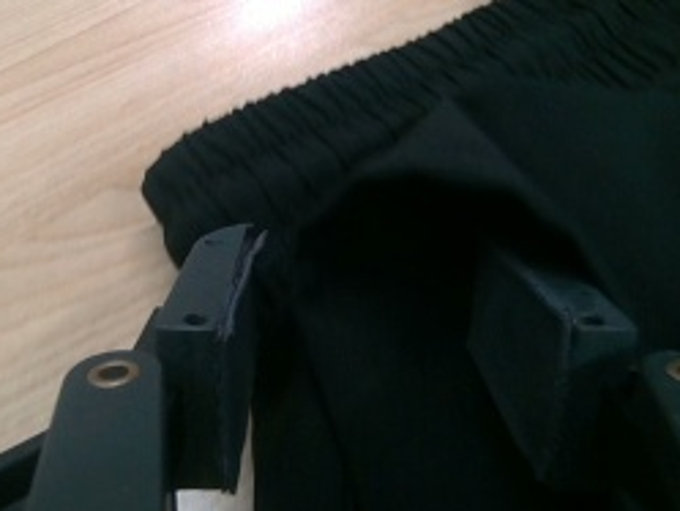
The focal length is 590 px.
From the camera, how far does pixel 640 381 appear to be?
0.068 meters

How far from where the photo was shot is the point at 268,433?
0.096 metres

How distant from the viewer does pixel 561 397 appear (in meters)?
0.074

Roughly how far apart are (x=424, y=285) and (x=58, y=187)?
0.318 feet

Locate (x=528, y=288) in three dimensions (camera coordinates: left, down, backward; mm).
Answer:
(-26, 4, -83)

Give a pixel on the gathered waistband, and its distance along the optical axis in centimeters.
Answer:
(380, 118), 13.6 centimeters

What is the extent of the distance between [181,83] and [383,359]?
0.106m

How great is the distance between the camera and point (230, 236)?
3.88 inches

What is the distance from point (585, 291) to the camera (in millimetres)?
81

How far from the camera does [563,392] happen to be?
0.074 metres

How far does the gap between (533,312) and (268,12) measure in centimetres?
14.0

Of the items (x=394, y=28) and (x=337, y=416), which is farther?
(x=394, y=28)

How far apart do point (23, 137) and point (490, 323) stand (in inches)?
5.14

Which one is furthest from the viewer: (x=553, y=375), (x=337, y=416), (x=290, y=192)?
(x=290, y=192)

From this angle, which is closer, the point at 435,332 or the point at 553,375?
the point at 553,375

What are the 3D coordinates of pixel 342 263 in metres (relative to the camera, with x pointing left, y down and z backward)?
(0.000, 0.002, -0.114)

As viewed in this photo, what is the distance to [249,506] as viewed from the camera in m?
0.094

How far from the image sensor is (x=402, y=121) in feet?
0.448
